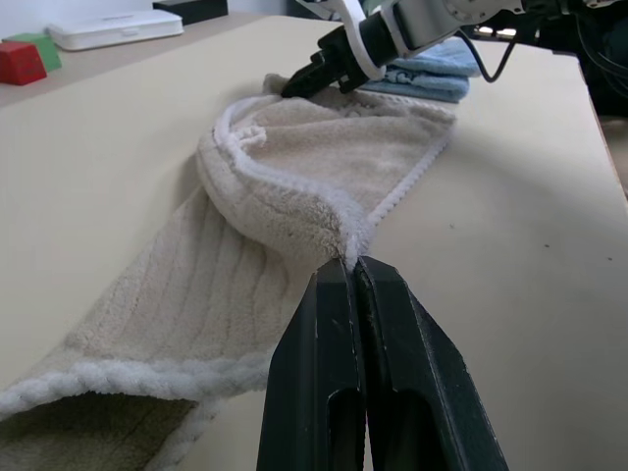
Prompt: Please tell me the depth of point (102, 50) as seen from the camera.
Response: 0.586 m.

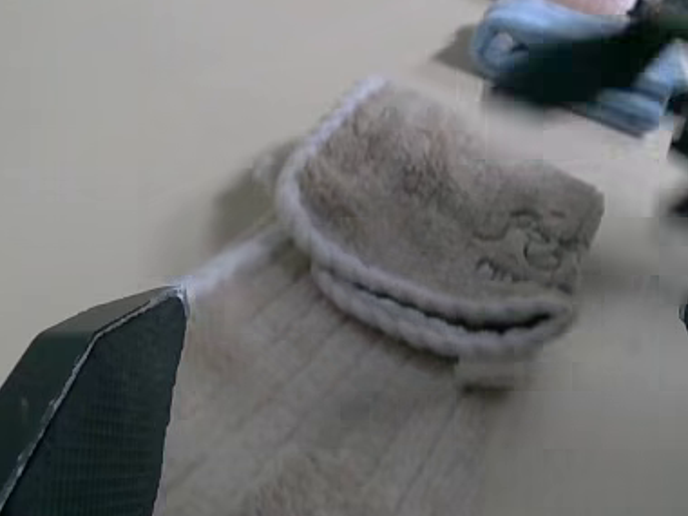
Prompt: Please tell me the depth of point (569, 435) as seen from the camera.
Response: 0.228 m.

